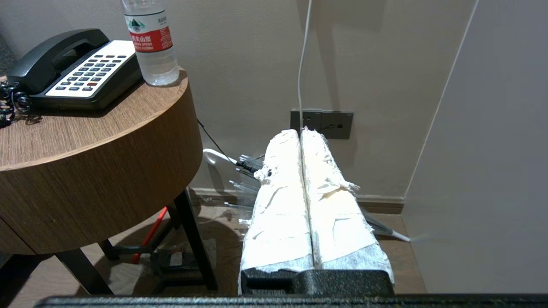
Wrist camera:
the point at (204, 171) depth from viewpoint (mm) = 979
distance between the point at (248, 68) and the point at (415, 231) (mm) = 722
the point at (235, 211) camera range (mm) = 1042
